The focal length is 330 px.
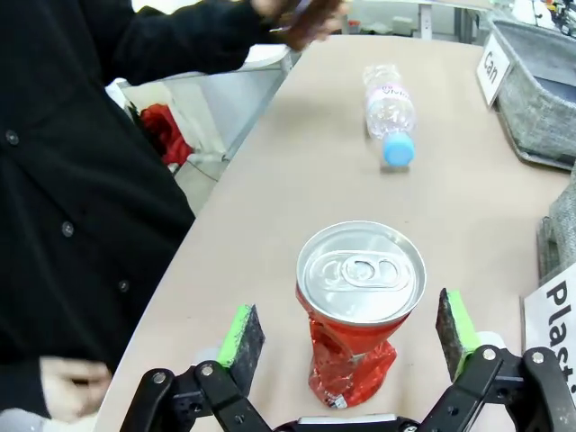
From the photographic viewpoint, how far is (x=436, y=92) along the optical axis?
405 millimetres

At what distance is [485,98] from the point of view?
1.247ft

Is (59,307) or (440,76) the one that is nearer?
(59,307)

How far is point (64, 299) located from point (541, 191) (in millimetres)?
484

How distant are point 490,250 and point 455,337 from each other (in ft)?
0.591

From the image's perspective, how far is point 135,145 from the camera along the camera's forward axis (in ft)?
1.106

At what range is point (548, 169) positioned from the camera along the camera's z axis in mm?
281

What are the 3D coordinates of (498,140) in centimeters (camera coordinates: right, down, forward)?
(24.8, -9.5, 32.3)

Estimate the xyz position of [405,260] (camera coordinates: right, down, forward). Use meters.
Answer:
(0.048, 0.016, 0.126)

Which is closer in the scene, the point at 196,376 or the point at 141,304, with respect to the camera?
the point at 196,376

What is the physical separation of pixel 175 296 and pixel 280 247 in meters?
0.105

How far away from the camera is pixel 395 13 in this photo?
6.816ft

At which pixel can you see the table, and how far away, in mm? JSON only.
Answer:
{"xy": [297, 180], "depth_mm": 339}

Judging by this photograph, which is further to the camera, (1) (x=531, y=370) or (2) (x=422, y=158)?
(2) (x=422, y=158)

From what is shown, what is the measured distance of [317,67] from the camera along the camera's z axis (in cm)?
50.7

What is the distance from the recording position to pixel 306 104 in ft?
1.423

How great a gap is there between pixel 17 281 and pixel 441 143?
0.454m

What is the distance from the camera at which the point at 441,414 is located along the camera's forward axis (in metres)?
0.066
